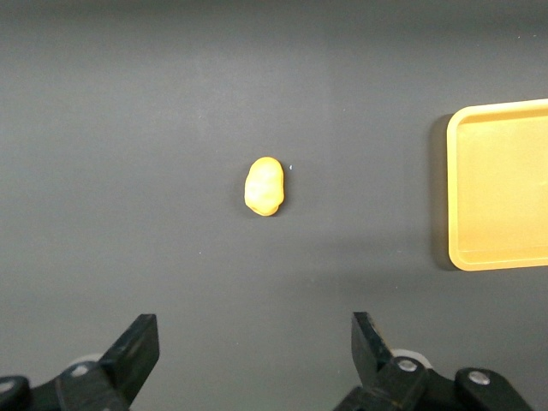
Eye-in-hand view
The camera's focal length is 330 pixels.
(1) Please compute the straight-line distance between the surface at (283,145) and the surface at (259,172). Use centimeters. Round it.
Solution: About 7 cm
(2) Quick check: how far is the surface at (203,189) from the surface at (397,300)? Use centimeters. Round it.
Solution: About 39 cm
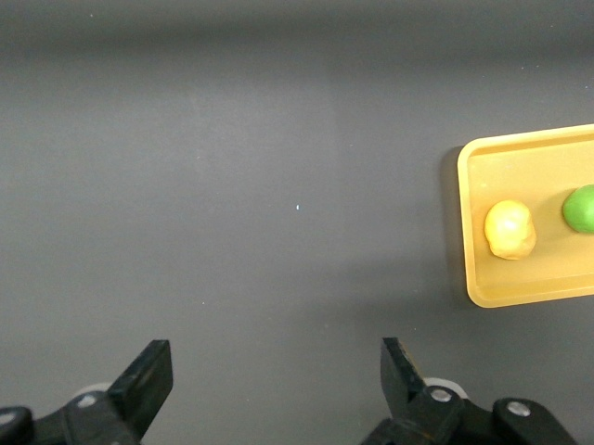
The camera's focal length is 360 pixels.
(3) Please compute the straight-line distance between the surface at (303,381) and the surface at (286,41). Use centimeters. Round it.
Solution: About 55 cm
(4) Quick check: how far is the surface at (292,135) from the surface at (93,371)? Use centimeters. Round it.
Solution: About 51 cm
